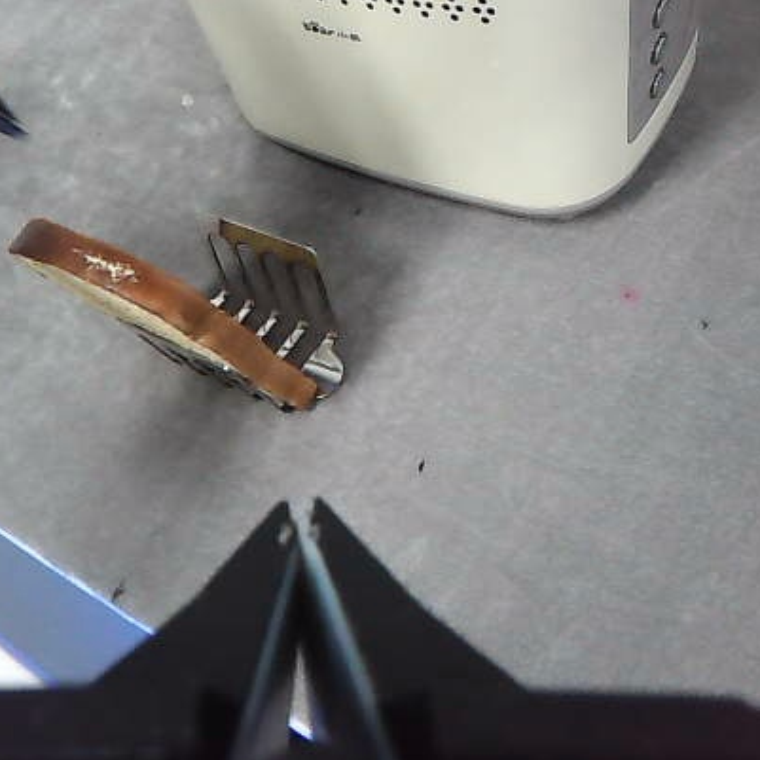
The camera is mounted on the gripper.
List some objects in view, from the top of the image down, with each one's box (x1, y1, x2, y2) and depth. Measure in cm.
- bread slice: [9, 218, 317, 409], 30.8 cm
- metal toast rack: [140, 218, 345, 411], 47.3 cm

